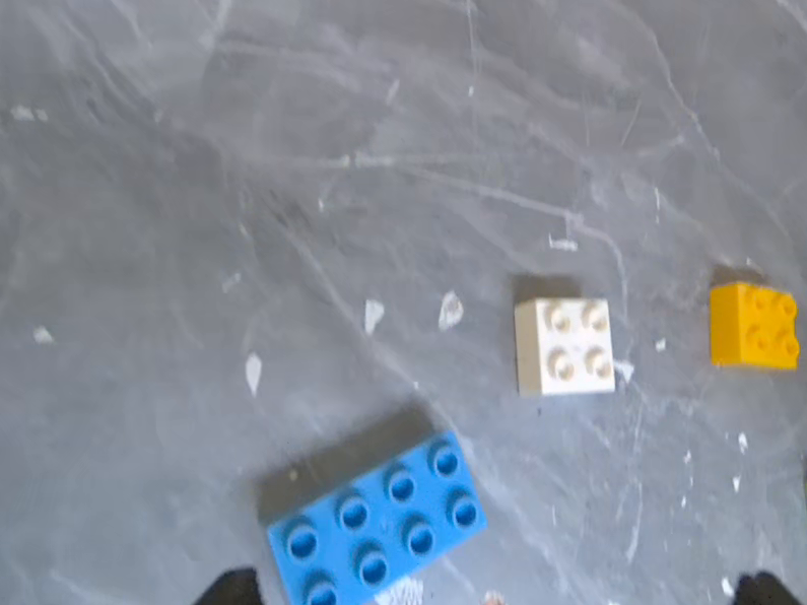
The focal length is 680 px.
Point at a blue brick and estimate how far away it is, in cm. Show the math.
Pixel: (389, 520)
Edges: (284, 585), (473, 480)
Size in the image = sqrt((473 - 284)^2 + (585 - 480)^2) = 216 px
True size: about 6.2 cm
Depth = focal length * true size / size in the image = 680 * 6.2 / 216 = 19.5 cm
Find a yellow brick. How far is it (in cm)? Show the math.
Pixel: (754, 313)
Edges: (711, 325), (793, 325)
Size in the image = 793 - 711 = 82 px
True size: about 3.4 cm
Depth = focal length * true size / size in the image = 680 * 3.4 / 82 = 28.2 cm
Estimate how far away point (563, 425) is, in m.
0.262
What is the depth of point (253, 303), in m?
0.224
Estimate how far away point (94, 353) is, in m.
0.202
